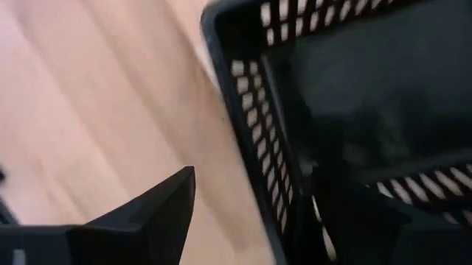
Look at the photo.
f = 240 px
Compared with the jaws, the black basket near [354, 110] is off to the right.
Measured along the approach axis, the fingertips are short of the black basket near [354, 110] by 0.030 meters.
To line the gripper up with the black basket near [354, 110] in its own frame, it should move 0.055 meters to the right and 0.022 meters up.
